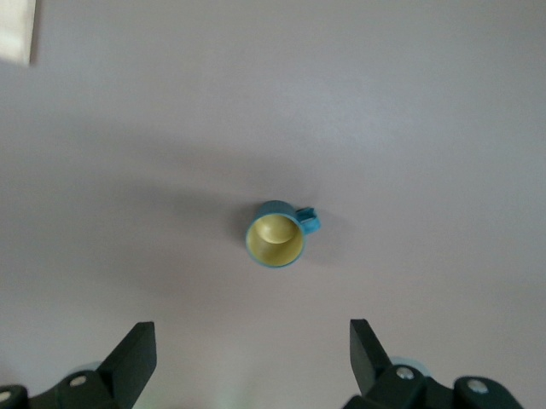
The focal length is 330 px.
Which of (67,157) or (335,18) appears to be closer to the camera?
(335,18)

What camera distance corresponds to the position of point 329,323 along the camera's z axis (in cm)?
58.0

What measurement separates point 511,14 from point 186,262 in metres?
0.617

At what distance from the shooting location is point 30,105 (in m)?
0.520

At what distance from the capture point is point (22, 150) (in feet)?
1.759

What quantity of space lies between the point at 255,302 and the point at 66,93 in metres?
0.459

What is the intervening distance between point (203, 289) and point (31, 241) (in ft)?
1.020

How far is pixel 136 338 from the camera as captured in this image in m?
0.132

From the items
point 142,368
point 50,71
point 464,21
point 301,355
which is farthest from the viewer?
point 301,355

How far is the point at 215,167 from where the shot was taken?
529 mm

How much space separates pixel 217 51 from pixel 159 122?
0.140m

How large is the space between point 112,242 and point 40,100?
25.3 centimetres

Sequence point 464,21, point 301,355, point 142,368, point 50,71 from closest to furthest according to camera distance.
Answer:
1. point 142,368
2. point 464,21
3. point 50,71
4. point 301,355

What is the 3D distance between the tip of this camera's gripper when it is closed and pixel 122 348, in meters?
0.062

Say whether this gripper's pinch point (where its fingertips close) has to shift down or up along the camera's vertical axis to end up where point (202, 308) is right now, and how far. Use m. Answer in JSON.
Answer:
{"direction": "down", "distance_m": 0.123}

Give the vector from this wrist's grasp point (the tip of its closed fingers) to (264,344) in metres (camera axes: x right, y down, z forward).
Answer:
(-0.009, 0.191, 0.431)

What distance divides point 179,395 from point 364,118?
1.985 ft

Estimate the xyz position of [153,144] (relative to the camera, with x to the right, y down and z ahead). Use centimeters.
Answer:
(-19.5, -9.8, 52.5)

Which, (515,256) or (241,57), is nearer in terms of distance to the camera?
(241,57)

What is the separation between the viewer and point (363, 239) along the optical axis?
1.785 ft

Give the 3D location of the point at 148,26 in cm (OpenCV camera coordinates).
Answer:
(-18.9, -26.7, 48.8)

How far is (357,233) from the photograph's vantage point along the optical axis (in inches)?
21.35

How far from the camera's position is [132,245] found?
56.5cm

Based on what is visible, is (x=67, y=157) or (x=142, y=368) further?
(x=67, y=157)

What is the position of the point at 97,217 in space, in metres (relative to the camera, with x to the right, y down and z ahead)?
(-0.301, 0.020, 0.556)

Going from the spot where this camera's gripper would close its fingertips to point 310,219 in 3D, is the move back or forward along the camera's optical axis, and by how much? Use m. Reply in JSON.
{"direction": "forward", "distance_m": 0.338}

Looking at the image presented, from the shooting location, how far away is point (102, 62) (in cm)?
50.1
